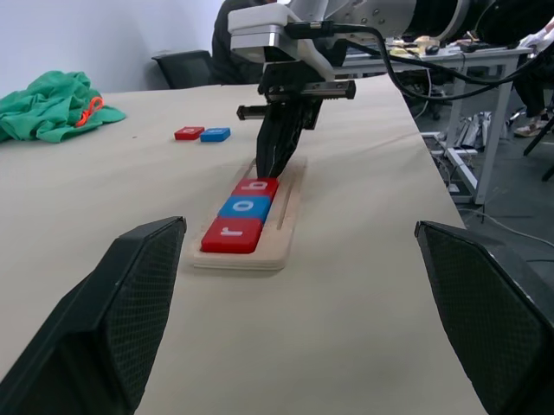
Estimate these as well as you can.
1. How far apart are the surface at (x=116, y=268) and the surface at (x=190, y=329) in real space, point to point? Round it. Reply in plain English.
distance from the surface at (x=116, y=268) to the surface at (x=190, y=329) is roughly 4 inches
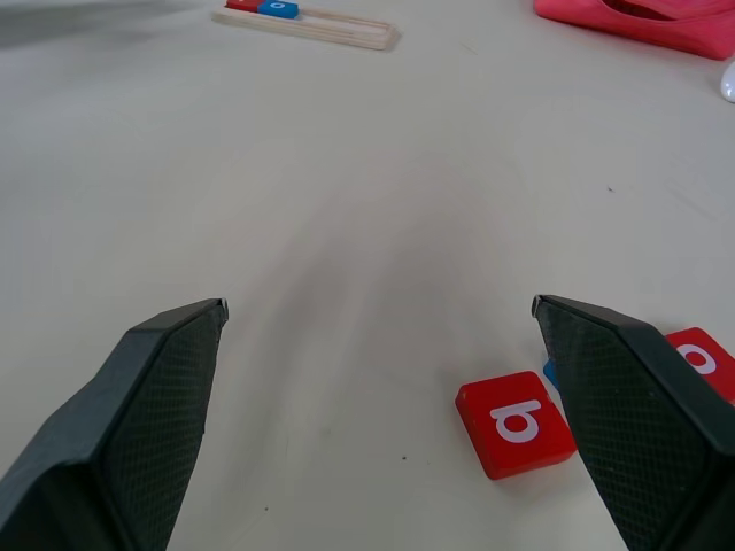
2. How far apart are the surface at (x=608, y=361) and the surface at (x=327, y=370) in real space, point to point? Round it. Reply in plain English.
distance from the surface at (x=608, y=361) to the surface at (x=327, y=370) is roughly 5 inches
